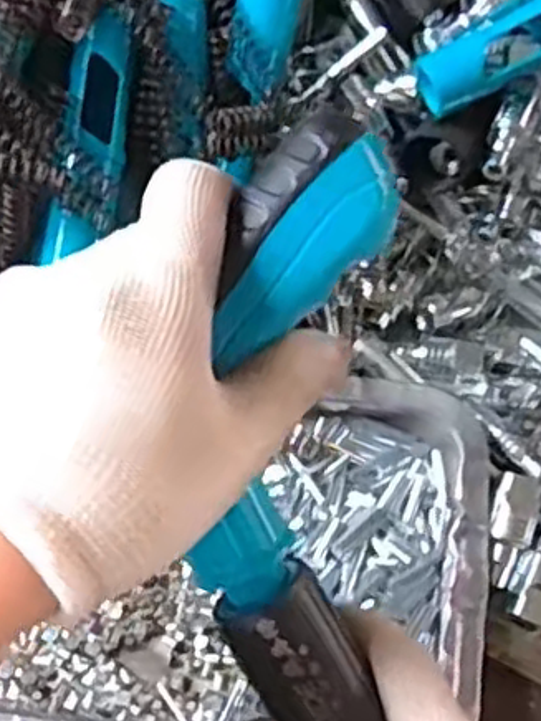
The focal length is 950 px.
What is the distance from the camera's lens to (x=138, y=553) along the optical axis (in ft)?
0.755

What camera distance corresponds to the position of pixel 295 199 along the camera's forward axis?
0.885ft

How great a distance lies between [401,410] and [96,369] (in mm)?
239

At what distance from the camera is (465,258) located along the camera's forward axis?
0.491 metres

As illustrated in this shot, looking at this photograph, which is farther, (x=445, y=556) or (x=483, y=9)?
(x=483, y=9)

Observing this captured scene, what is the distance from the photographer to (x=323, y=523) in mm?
437

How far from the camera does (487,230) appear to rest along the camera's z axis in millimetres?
485

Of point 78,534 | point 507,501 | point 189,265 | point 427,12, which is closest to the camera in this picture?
point 78,534

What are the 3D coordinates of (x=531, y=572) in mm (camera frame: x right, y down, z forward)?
(117, 96, 427)

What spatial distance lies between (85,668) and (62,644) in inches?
0.60

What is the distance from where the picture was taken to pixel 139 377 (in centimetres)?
23.1

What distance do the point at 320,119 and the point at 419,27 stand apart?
66mm

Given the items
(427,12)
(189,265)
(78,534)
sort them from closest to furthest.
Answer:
(78,534), (189,265), (427,12)

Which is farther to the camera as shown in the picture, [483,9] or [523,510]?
[483,9]

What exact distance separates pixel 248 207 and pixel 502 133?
0.777 ft

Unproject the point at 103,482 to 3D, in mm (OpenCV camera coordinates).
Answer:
(-40, 29, 222)

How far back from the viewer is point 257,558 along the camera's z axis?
271 mm

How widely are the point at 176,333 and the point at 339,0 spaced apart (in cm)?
33.0

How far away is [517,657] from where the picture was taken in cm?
41.9

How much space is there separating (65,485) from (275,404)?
66 millimetres

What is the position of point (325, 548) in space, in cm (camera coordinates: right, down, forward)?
(2.5, 8.7, 43.2)

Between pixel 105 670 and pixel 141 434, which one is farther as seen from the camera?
pixel 105 670

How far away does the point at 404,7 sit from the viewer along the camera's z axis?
1.594ft
